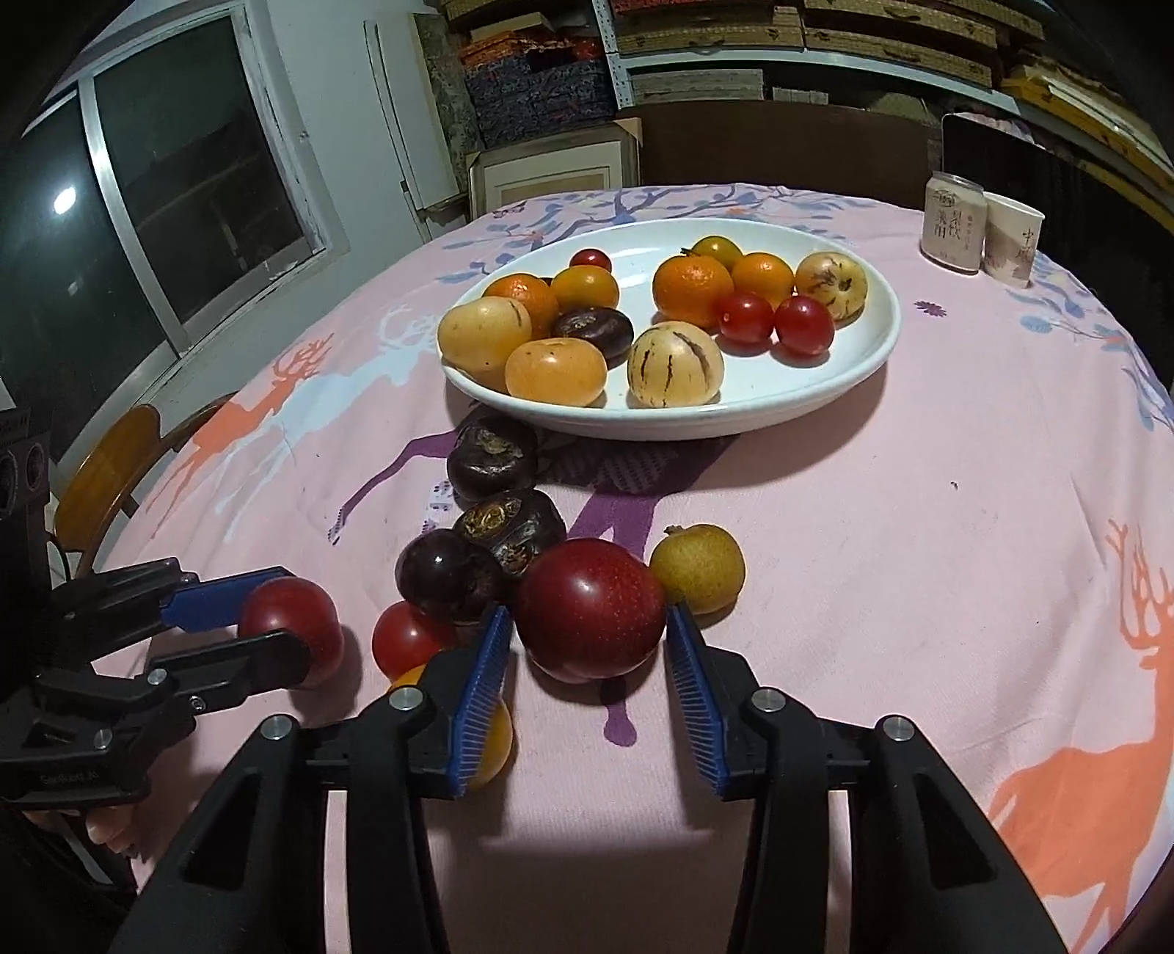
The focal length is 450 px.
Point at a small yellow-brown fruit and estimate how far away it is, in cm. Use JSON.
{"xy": [698, 566], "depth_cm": 12.4}
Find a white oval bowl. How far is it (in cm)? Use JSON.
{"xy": [852, 379], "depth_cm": 14.1}
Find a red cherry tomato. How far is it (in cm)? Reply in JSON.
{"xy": [404, 639], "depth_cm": 12.5}
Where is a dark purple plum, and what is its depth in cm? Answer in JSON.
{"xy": [445, 573], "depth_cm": 11.9}
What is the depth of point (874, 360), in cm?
14.5
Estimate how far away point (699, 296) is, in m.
0.211
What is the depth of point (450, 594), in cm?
11.9
